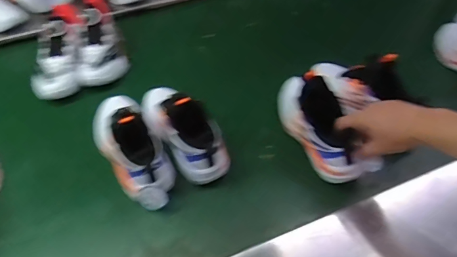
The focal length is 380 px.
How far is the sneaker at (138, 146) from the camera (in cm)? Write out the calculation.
Opposite edges: (103, 100), (165, 205)
Physical size across the view ≈ 22.1 cm
Apparent size = √((165 − 103)² + (205 − 100)²) = 122 px
Distance = focal length × physical size ÷ apparent size = 380 × 22.1 ÷ 122 = 68.8 cm
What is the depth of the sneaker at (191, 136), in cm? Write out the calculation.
Opposite edges: (153, 88), (218, 179)
Physical size across the view ≈ 20.6 cm
Apparent size = √((218 − 153)² + (179 − 88)²) = 112 px
Distance = focal length × physical size ÷ apparent size = 380 × 20.6 ÷ 112 = 69.9 cm
